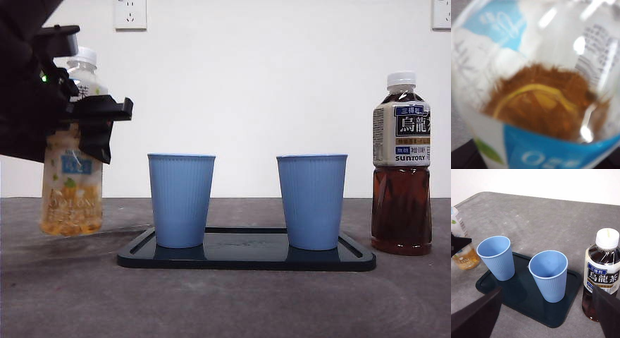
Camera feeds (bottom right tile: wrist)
The gripper's remaining advance to be level with the held bottle near x=453, y=228 is 0.274 m.
The separation between the fingertips and the dark bottle near x=605, y=274 measures 0.145 m.
Measured against the claw, the held bottle near x=453, y=228 lies left.
The remaining forward travel before the fingers are even with the cups near x=497, y=257 is 0.239 m.
